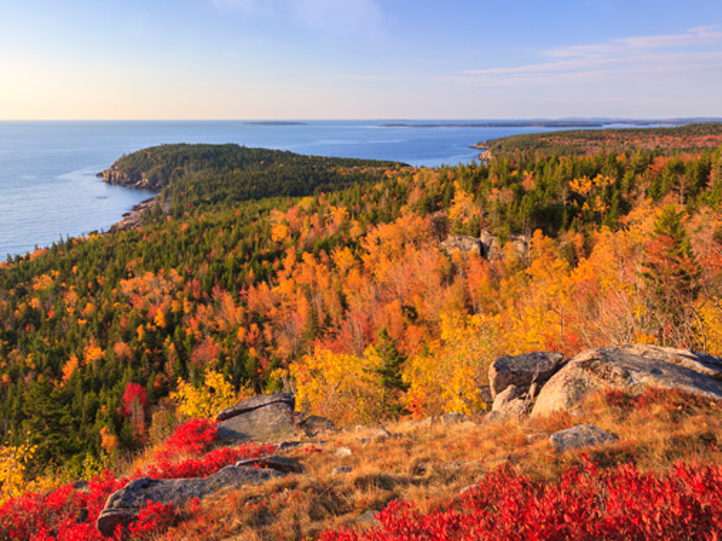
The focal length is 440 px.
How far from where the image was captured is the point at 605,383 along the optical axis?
15327 millimetres

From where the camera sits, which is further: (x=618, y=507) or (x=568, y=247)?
(x=568, y=247)

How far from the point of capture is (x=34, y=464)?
1900 inches

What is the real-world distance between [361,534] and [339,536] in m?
0.36

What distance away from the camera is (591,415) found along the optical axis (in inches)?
535

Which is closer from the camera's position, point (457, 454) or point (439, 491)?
point (439, 491)

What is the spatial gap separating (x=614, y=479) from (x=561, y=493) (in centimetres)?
230

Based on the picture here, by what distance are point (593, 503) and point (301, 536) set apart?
5.40 meters

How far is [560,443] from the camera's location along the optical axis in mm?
11173

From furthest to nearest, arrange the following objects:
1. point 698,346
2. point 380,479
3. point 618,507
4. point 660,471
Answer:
1. point 698,346
2. point 380,479
3. point 660,471
4. point 618,507

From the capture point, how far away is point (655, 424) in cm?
1150

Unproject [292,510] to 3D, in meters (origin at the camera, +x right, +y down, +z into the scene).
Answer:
(-1.52, 5.31, 9.61)

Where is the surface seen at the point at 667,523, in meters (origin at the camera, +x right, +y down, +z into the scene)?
(3.74, 3.10, 5.48)

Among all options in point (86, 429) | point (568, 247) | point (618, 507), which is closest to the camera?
point (618, 507)

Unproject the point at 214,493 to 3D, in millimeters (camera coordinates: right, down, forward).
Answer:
(-3887, 5897, 11411)

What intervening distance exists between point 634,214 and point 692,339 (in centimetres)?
5287

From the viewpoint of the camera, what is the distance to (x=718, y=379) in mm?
15424

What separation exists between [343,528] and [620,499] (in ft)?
14.8

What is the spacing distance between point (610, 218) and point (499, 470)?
82002 millimetres

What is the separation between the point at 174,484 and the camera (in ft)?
39.0

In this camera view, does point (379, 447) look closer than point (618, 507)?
No

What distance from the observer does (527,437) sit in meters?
12.8

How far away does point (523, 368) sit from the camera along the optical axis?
20461 millimetres
